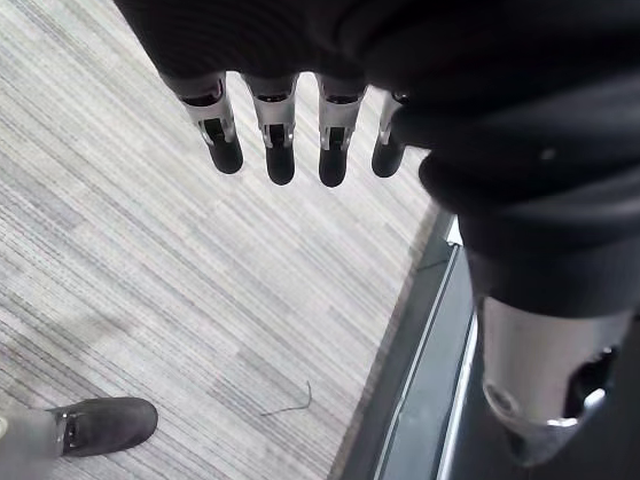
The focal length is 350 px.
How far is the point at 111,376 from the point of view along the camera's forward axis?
410 mm

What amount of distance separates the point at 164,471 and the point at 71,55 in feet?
1.987

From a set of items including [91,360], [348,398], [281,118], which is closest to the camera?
[281,118]

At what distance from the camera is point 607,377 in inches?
2.77

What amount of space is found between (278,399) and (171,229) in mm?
290

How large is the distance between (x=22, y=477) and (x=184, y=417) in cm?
25.3

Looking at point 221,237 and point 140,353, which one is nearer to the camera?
point 140,353

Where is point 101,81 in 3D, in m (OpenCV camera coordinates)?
(-0.336, -0.242, 0.551)

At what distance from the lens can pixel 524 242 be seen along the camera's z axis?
0.201 ft

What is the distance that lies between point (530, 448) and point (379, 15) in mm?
100

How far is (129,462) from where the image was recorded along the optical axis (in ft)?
1.256

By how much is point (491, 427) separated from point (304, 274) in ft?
1.092

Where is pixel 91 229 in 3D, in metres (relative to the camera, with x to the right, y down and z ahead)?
(-0.306, -0.013, 0.466)

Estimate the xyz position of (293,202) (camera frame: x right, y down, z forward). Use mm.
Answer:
(-47, -66, 618)

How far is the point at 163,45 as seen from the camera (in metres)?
0.086

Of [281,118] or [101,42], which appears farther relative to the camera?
[101,42]

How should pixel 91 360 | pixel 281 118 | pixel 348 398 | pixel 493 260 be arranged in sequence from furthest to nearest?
1. pixel 348 398
2. pixel 91 360
3. pixel 281 118
4. pixel 493 260

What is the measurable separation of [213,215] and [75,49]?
330 millimetres

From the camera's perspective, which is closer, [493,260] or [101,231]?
[493,260]

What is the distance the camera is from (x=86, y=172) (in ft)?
1.619

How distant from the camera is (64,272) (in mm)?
431

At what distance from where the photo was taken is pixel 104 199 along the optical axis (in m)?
0.489

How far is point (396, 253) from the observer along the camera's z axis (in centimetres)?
67.5
